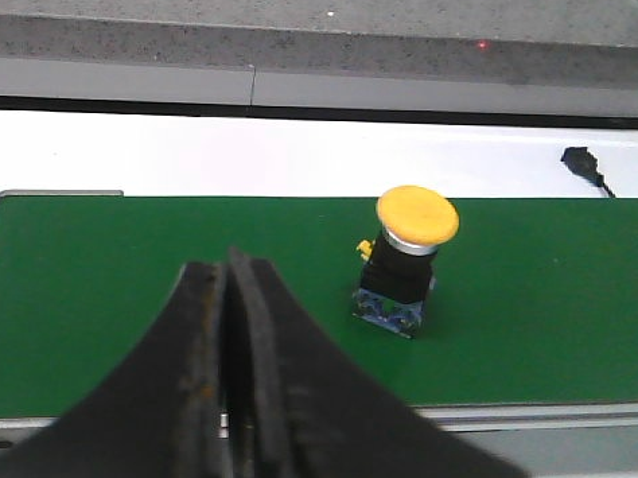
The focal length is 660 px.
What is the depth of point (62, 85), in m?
0.596
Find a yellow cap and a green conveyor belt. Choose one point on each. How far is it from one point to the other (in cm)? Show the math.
Yellow cap: pixel (417, 214), depth ≈ 31.8 cm
Green conveyor belt: pixel (540, 303), depth ≈ 37.3 cm
Gap in the image plane ≈ 10.1 cm
Depth gap = 37.3 - 31.8 = 5.5 cm
Total distance = √(gap in the image plane² + depth gap²) = √(10.1² + 5.5²) = 11.5 cm
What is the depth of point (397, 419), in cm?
6.8
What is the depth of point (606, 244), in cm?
41.4
